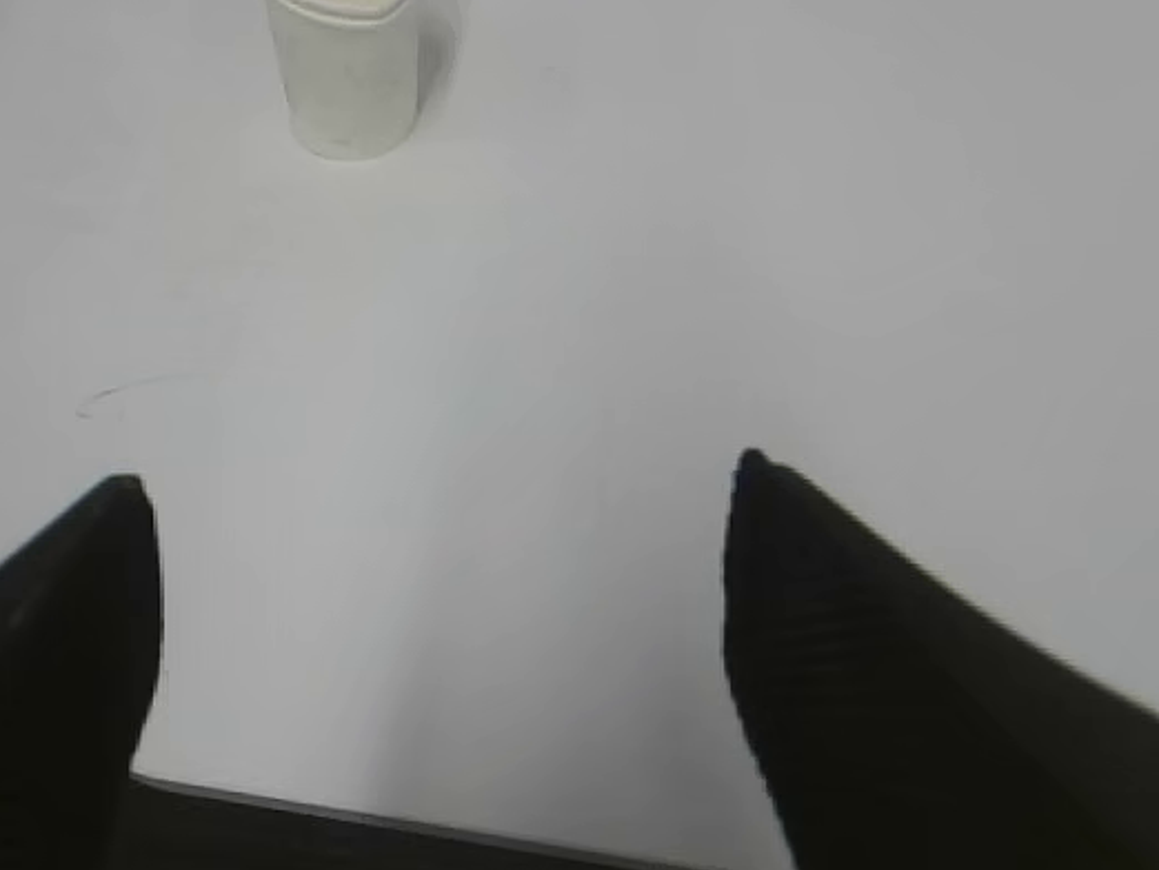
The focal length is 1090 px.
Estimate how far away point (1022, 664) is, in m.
0.081
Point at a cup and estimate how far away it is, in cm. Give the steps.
Position in the image: (340, 18)
Edge pixels: (269, 17), (420, 17)
Apparent span = 420 - 269 = 151 px
True span: about 5.5 cm
Distance = focal length * true span / apparent span = 1090 * 5.5 / 151 = 39.7 cm
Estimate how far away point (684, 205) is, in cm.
44.0
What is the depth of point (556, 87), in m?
0.478
